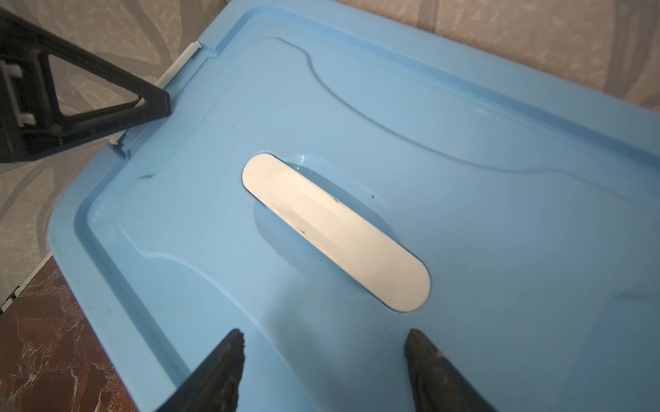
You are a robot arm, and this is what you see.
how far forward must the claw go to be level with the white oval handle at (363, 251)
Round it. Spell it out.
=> one inch
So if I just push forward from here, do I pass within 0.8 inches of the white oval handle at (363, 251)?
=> no
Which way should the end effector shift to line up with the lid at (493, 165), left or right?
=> right
